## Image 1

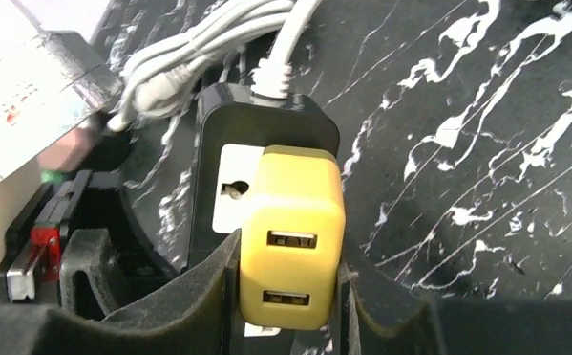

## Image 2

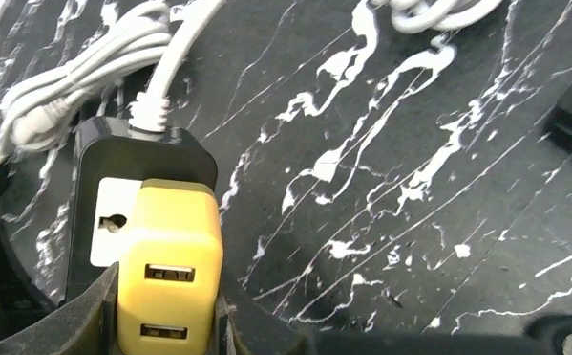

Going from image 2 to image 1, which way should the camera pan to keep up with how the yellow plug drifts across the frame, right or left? Right.
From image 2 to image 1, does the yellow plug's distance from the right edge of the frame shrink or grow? Shrink.
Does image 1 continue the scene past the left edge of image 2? Yes.
